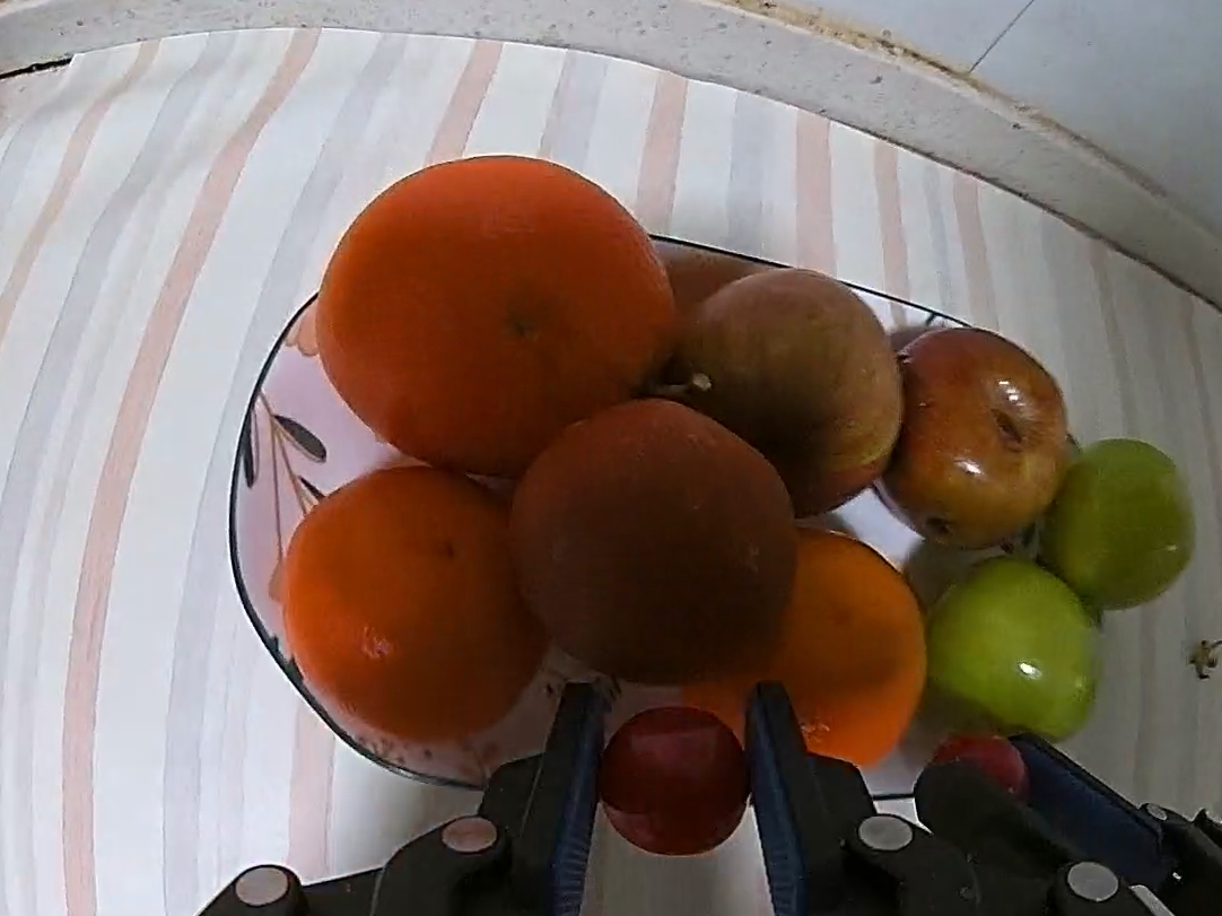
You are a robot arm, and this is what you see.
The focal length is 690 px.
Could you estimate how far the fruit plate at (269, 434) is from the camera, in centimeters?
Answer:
15.6 cm, roughly.
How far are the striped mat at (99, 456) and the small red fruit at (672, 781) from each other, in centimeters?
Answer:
approx 19.7 cm
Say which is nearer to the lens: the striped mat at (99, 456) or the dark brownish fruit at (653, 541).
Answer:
It's the dark brownish fruit.
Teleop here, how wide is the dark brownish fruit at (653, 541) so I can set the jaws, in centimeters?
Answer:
About 5.1 cm, judging by the image.
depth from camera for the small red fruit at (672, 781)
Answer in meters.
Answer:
0.108 m.
